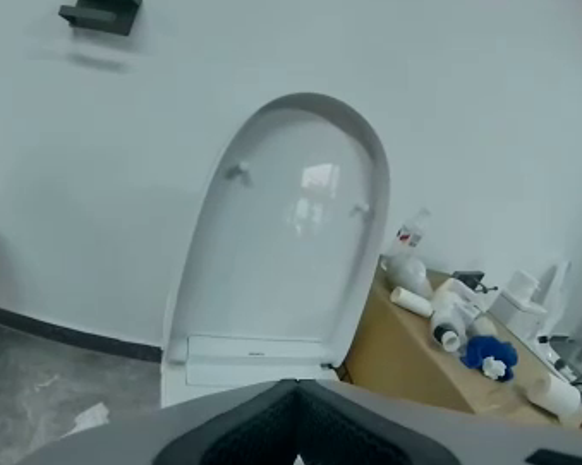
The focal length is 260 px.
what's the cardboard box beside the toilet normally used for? it's normally used for packing, storing or shipping things.
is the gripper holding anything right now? nothing that can be seen
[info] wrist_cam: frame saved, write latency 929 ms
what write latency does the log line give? 929 ms
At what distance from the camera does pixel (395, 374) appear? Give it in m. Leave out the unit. 0.454
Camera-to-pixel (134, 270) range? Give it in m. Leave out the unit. 0.700
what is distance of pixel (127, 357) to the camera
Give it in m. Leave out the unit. 0.814
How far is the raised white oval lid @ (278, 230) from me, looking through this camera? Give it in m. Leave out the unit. 0.468
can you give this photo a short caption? a robot's view of a bathroom
